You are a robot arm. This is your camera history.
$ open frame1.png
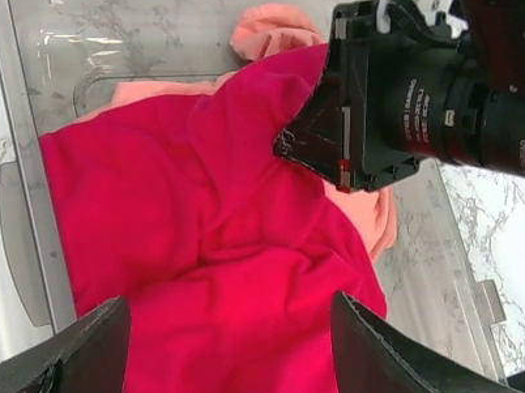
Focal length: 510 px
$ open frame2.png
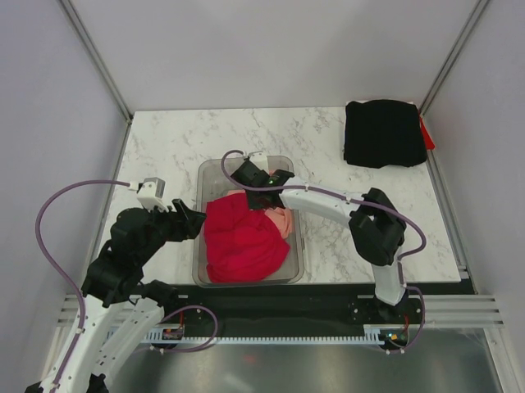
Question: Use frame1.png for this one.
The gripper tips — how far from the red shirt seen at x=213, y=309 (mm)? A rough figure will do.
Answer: 193 millimeters

